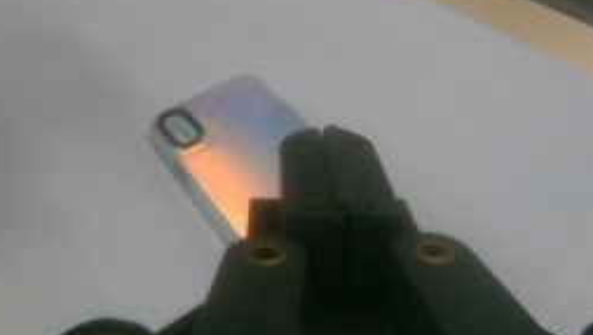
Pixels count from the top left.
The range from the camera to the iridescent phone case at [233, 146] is 28.6 cm.
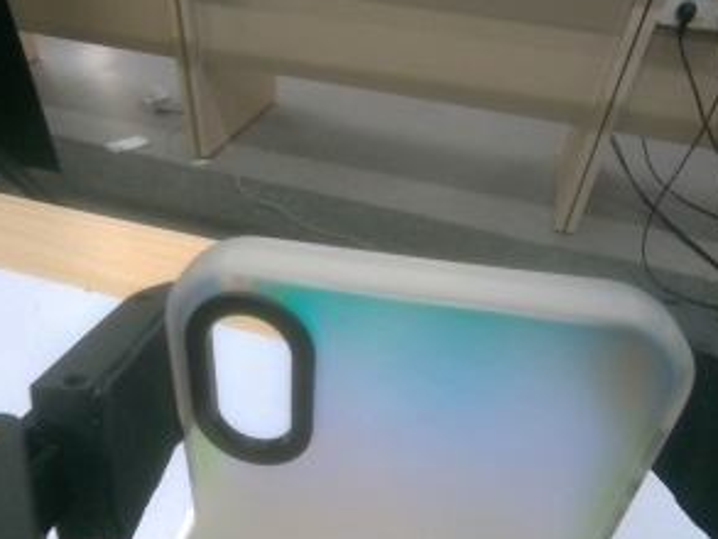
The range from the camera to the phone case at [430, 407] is 7.8 cm.
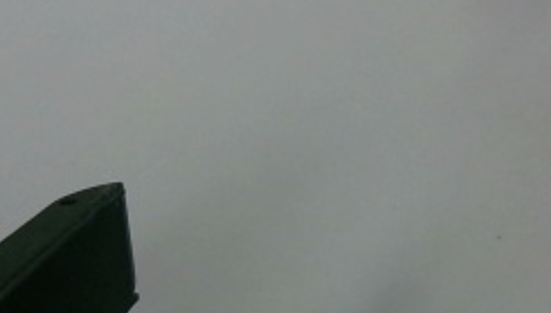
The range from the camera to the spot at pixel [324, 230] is 19.3 cm.
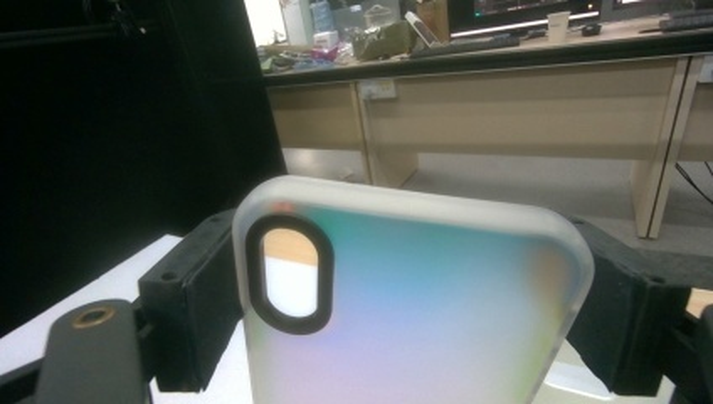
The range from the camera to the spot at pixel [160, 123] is 137.9 cm.
